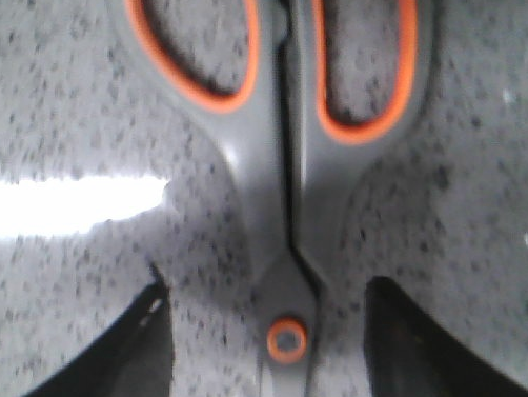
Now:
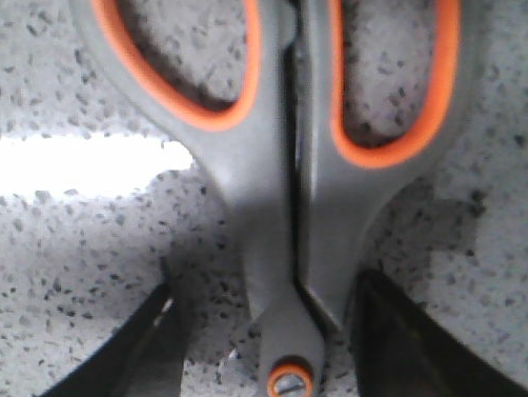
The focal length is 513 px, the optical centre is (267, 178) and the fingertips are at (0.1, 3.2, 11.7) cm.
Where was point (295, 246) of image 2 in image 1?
[289, 215]
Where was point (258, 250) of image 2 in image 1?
[258, 216]
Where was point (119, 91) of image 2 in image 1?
[143, 81]
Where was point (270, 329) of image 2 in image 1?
[269, 289]
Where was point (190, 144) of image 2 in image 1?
[201, 124]
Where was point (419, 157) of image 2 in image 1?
[389, 132]
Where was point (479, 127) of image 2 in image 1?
[440, 113]
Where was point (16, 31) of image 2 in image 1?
[61, 34]
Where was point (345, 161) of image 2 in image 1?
[329, 138]
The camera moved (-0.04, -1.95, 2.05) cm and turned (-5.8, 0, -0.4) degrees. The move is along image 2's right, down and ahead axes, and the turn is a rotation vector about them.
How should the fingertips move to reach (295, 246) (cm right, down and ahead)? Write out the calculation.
Match in image 1: (289, 215)
Lens distortion: small
With the camera's turn undone = (289, 215) rotated by (5.8, 0, 0.4) degrees = (289, 163)
Disparity in y = 163 - 246 = -83 px
Pixels from centre = 163 - 178 = -15 px
Depth = (focal length * move down - pixels from centre * move ahead) / disparity = (513 * (-1.95) - (-15) * 2.05) / (-83) = (-1000.35 - (-30.75)) / (-83) = -969.6 / (-83) = 11.7 cm
Right of the camera = (x - centre x) * depth / focal length = (295 - 267) * 11.7 / 513 = 0.6 cm
Down from the camera = (y - centre y) * depth / focal length = (246 - 178) * 11.7 / 513 = 1.6 cm
From the fingertips = (right, down, depth) - fingertips = (0.6, 1.6, 11.7) - (0.1, 3.2, 11.7) = (0.5, -1.6, 0.0) cm
Between the fingers? maybe
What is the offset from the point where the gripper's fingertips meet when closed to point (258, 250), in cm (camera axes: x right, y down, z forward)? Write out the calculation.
Match in image 1: (258, 216)
Lens distortion: small
With the camera's turn undone = (258, 216) rotated by (5.8, 0, 0.4) degrees = (258, 164)
Disparity in y = 164 - 250 = -86 px
Pixels from centre = 164 - 178 = -14 px
Depth = (focal length * move down - pixels from centre * move ahead) / disparity = (513 * (-1.95) - (-14) * 2.05) / (-86) = (-1000.35 - (-28.7)) / (-86) = -971.65 / (-86) = 11.3 cm
Right of the camera = (x - centre x) * depth / focal length = (258 - 267) * 11.3 / 513 = -0.2 cm
Down from the camera = (y - centre y) * depth / focal length = (250 - 178) * 11.3 / 513 = 1.6 cm
From the fingertips = (right, down, depth) - fingertips = (-0.2, 1.6, 11.3) - (0.1, 3.2, 11.7) = (-0.3, -1.6, -0.4) cm
Between the fingers? maybe
